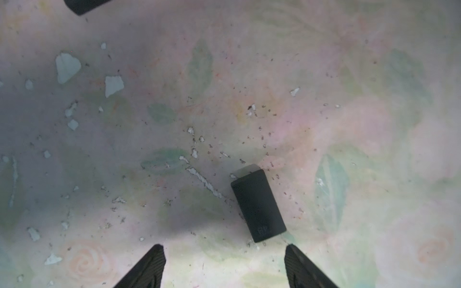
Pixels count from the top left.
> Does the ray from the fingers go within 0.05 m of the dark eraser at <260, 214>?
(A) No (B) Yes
(B)
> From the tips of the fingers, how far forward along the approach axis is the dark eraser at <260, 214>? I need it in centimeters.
1.9 cm.
